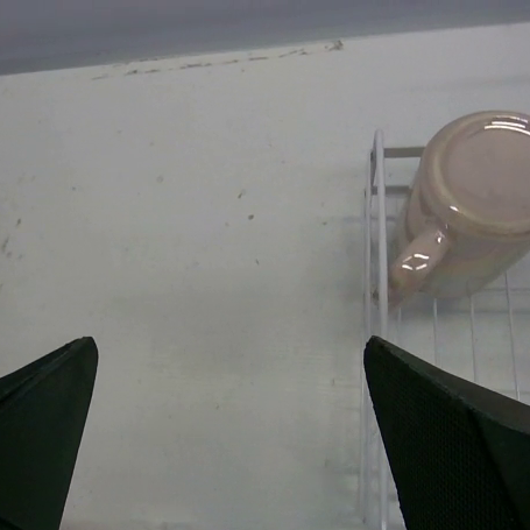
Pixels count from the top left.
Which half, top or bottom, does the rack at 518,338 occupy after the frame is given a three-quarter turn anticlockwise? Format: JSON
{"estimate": "bottom"}
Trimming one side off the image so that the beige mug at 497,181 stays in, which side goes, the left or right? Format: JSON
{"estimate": "left"}
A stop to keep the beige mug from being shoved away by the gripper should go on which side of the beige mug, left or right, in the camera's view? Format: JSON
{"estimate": "right"}
